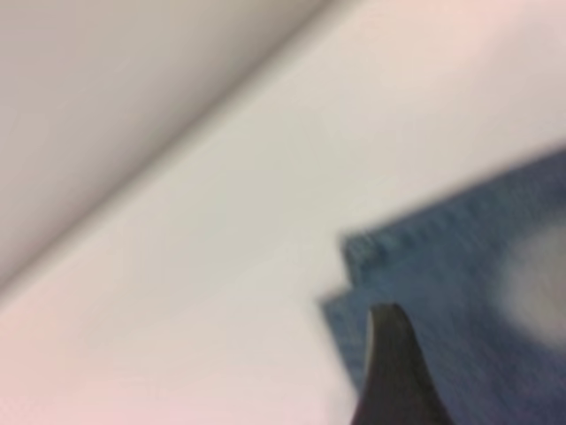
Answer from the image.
Can you tell if pixel (187, 239) is more than 230 millimetres away from the camera? Return a boolean. -> true
Can you tell if pixel (284, 158) is more than 210 millimetres away from the camera? Return a boolean. -> true
Can you tell if pixel (290, 363) is more than 300 millimetres away from the camera? Return a boolean. -> true
Can you tell if pixel (50, 335) is more than 360 millimetres away from the camera? Return a boolean. -> true
